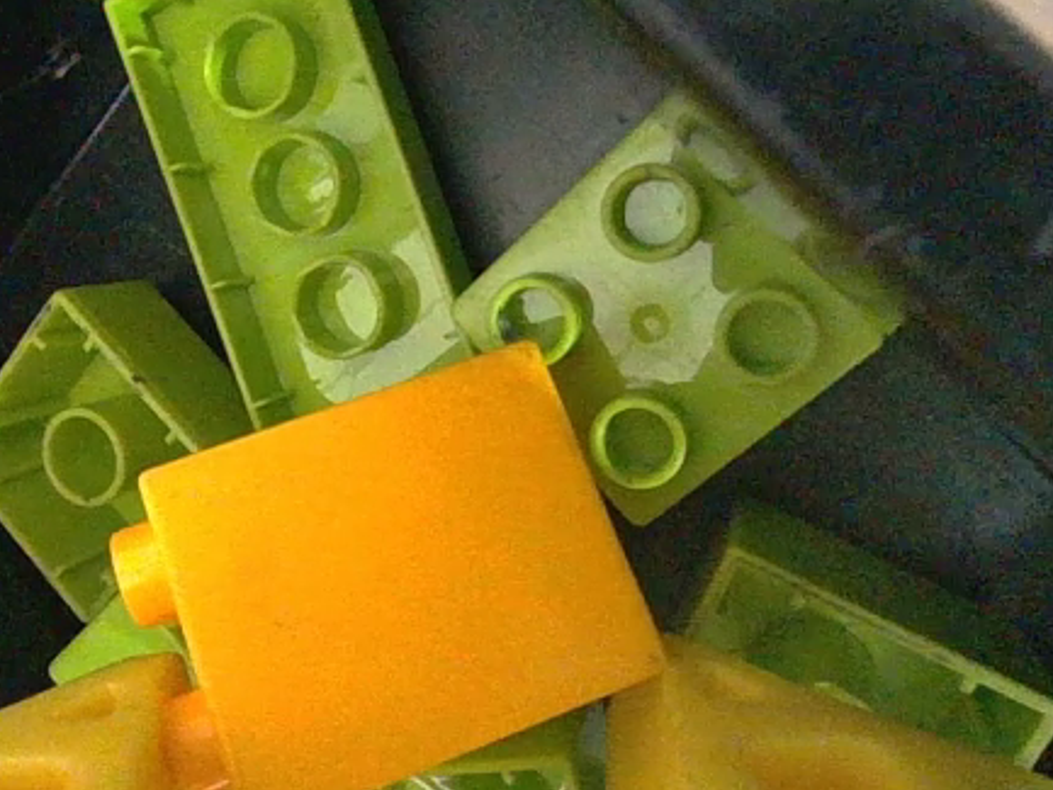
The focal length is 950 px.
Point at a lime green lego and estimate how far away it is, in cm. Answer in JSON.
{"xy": [254, 44], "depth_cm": 12.1}
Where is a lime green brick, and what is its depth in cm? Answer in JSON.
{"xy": [815, 633], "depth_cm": 9.9}
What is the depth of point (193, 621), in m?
0.078
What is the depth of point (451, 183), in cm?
12.4
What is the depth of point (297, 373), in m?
0.129
